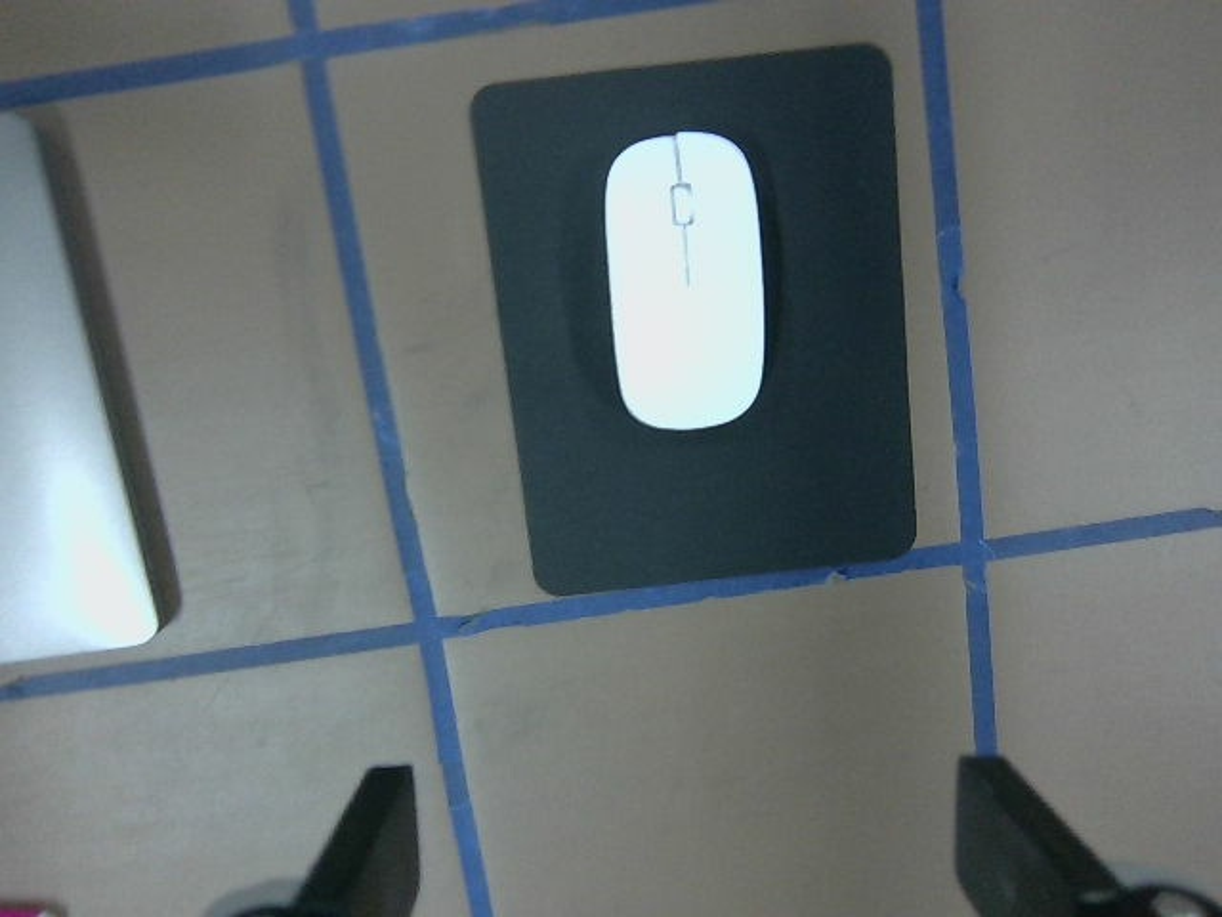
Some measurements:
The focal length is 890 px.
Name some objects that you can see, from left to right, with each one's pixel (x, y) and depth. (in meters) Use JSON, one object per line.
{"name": "silver laptop", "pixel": [75, 577], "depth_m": 0.362}
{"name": "white computer mouse", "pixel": [682, 220], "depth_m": 0.339}
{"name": "black mouse pad", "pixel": [818, 472], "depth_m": 0.369}

